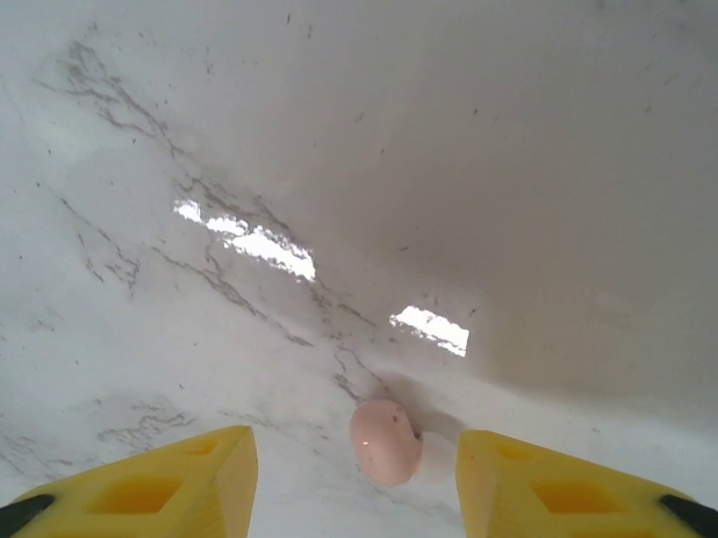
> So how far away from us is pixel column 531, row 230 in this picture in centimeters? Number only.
8.9
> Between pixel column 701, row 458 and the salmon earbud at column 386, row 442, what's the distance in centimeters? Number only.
6.9
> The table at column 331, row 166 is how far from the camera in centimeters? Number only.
9.5
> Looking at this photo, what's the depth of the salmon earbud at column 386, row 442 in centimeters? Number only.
10.6
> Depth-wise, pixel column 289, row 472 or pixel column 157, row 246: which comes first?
pixel column 157, row 246
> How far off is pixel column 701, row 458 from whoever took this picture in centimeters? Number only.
10.0
